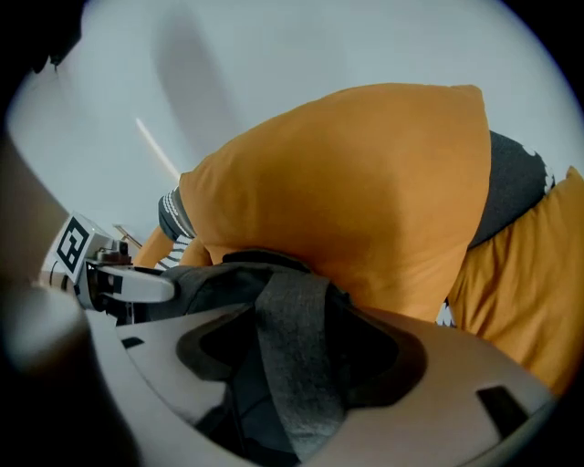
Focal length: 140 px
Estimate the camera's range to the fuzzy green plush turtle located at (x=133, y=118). not in frame
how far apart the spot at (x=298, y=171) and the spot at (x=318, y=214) 4.1 centimeters
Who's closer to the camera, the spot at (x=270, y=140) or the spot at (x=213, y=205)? the spot at (x=270, y=140)
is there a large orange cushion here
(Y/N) Y
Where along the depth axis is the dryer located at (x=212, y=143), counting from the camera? can't see any dryer
